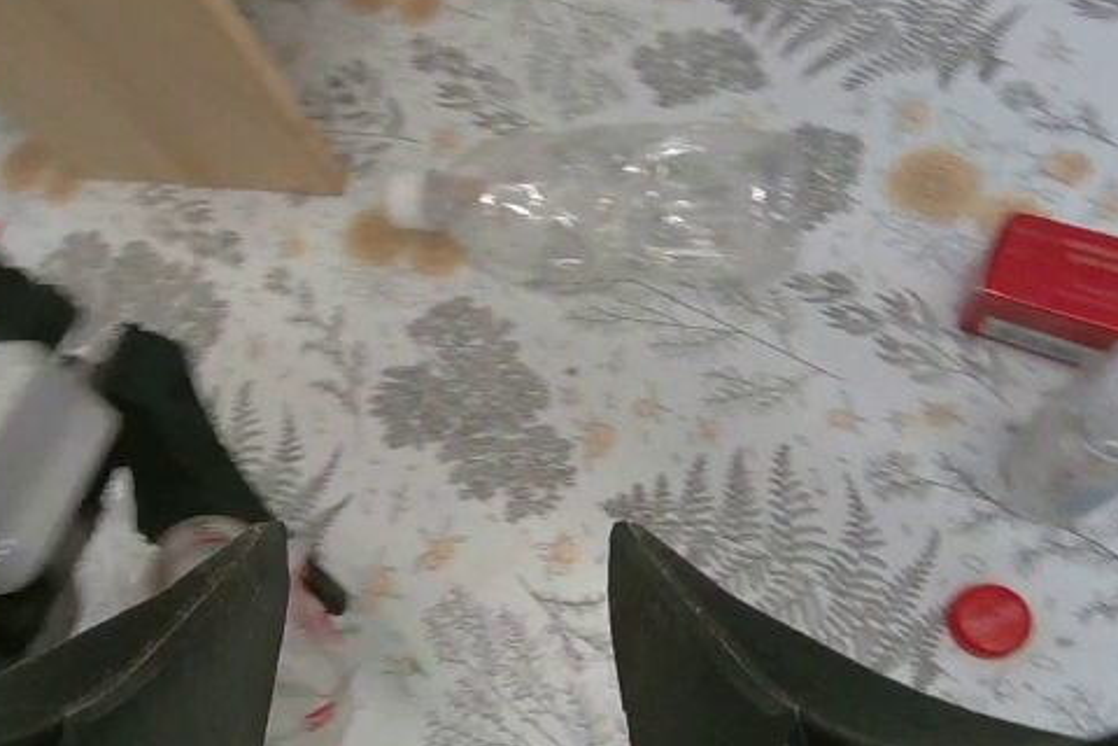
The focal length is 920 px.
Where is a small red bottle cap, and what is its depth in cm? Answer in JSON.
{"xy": [991, 618], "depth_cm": 36.3}
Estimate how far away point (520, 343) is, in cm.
47.4
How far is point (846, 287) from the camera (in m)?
0.434
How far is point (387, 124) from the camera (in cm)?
54.3
